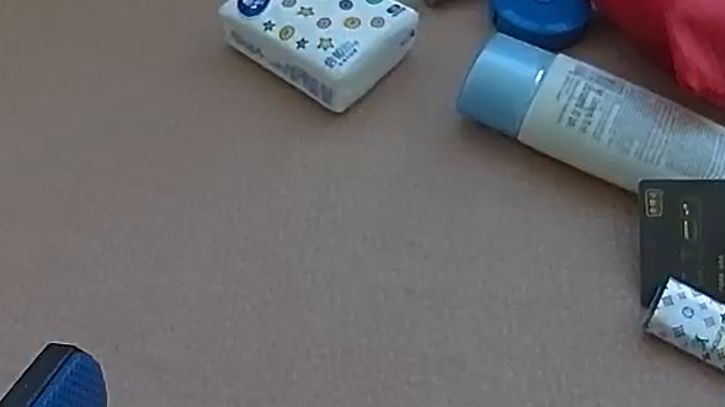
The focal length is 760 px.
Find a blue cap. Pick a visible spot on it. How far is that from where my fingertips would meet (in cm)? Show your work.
Where the fingertips would meet: pixel (418, 325), depth ≈ 13.1 cm
Blue cap: pixel (501, 81), depth ≈ 30.2 cm
Ahead = object depth − fingertip depth = 30.2 − 13.1 = 17.1 cm
Right of the fingertips ≈ 3.3 cm
Down from the fingertips ≈ -5.4 cm
Total distance = √(ahead² + right² + down²) = √(17.1² + 3.3² + (-5.4)²) = 18.2 cm
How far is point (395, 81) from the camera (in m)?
0.34
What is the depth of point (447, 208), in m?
0.29
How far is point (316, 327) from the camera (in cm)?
26.1
